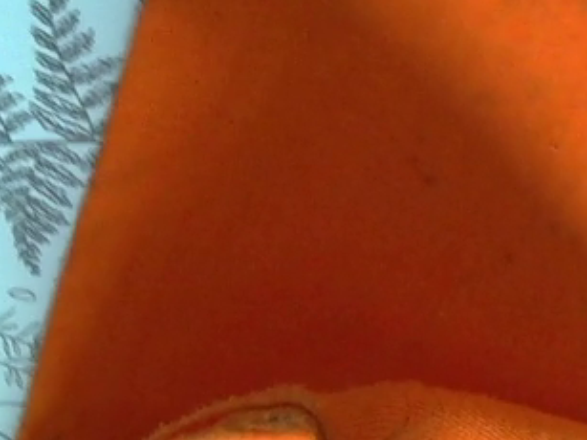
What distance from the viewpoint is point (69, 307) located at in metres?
0.155

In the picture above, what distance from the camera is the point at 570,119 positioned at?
0.163 meters

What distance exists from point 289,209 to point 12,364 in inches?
2.60

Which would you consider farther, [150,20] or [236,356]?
[236,356]

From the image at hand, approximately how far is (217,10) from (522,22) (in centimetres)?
6.4

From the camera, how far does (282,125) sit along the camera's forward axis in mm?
149

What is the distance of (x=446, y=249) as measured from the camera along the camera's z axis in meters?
0.166

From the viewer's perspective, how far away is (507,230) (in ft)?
0.554

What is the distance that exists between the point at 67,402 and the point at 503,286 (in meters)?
0.100

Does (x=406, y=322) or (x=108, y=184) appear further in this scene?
(x=406, y=322)

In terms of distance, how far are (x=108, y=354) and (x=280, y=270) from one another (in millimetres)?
40

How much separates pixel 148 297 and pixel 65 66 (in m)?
0.049

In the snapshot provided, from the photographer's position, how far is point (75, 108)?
0.141m

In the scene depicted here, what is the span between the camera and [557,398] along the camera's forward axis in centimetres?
18.6

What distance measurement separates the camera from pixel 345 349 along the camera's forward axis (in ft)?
0.547

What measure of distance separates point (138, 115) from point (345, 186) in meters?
0.044

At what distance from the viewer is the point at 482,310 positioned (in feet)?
0.570

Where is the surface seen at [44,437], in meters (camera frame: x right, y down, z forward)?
(-0.052, 0.046, 0.161)

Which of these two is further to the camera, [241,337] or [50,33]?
[241,337]

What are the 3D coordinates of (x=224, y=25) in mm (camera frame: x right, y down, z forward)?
(-13, -36, 139)

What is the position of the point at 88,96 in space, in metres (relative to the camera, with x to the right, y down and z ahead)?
(-0.038, -0.023, 0.141)
